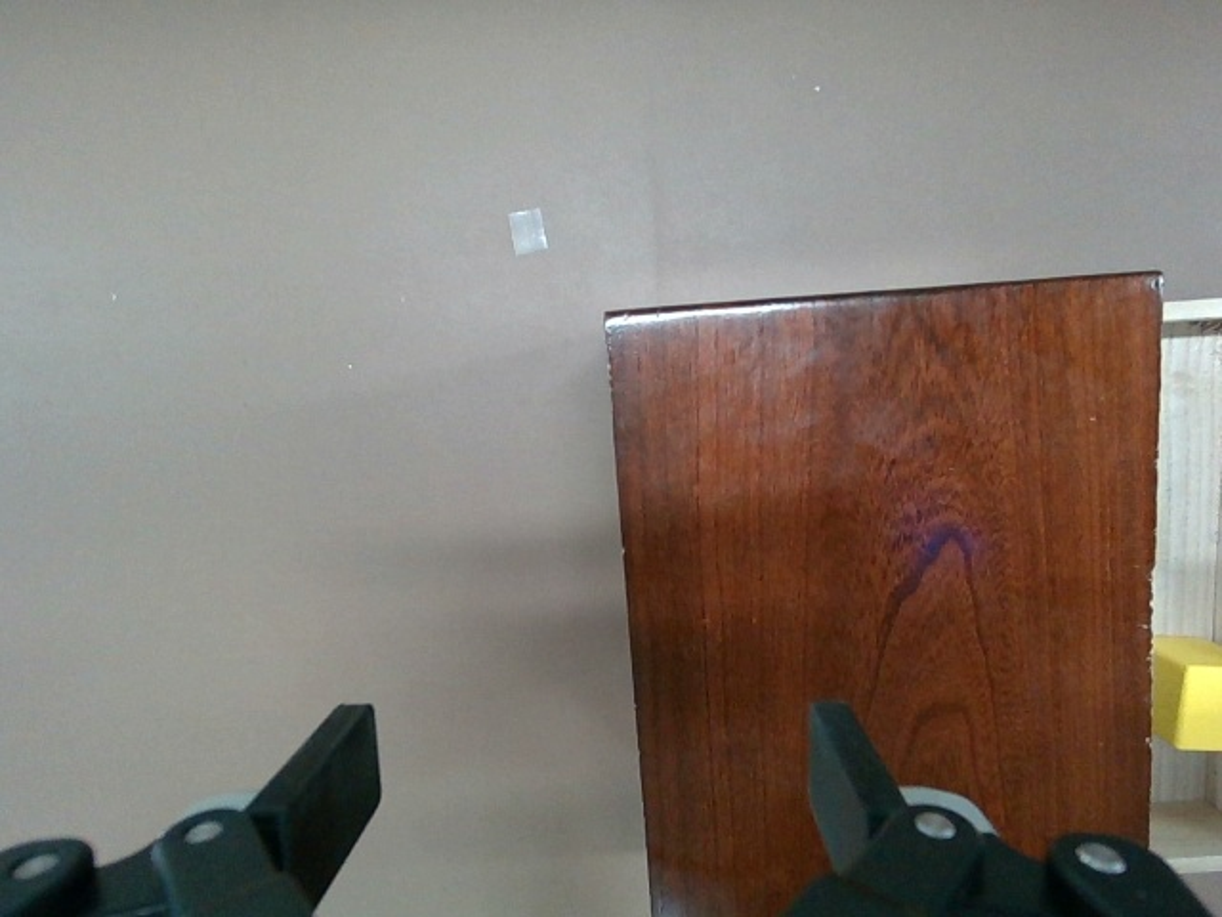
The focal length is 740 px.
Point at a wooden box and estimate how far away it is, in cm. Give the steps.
Location: (888, 575)
Edges: (630, 619), (1149, 578)
Apparent size = sqrt((1149 - 630)**2 + (619 - 578)**2) = 521 px
True size ~ 25.0 cm
Distance from the camera = focal length * true size / apparent size = 740 * 25.0 / 521 = 35.5 cm
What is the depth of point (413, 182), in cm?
53.6
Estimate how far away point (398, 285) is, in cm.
54.6
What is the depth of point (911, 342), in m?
0.340
